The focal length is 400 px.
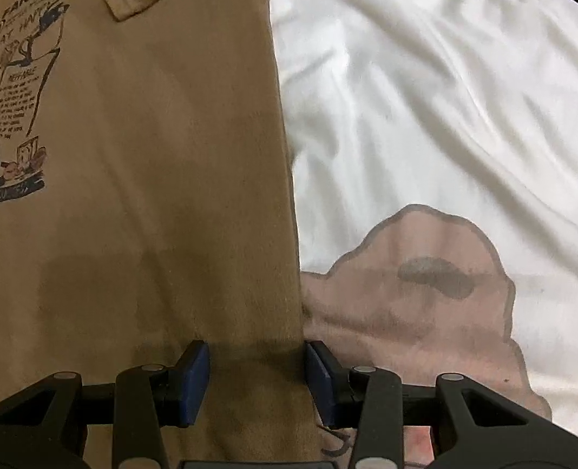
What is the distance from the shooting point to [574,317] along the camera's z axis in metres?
0.14

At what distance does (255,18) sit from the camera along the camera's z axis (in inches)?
8.04

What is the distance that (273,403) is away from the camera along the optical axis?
0.17m

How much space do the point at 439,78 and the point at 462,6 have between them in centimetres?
5.8

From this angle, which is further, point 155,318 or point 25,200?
point 25,200

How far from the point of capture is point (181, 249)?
19.2cm

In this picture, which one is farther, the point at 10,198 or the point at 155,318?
the point at 10,198

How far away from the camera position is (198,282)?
187 millimetres

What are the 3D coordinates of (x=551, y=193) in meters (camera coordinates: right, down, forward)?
(0.121, -0.020, 0.157)

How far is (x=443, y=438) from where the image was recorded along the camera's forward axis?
75 mm

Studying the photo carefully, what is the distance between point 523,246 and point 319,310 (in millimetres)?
96

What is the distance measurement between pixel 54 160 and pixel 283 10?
6.84 inches

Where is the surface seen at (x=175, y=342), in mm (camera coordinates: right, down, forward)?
(-55, 52, 185)

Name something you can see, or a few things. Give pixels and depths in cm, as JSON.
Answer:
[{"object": "white bedspread", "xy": [453, 106], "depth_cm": 17.0}, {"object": "brown T-shirt", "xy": [135, 193], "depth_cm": 20.6}]

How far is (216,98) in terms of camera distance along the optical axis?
0.20 m

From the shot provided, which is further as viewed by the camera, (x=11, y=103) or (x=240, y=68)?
(x=11, y=103)

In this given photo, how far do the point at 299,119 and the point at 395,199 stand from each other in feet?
0.20

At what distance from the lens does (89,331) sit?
0.20 m
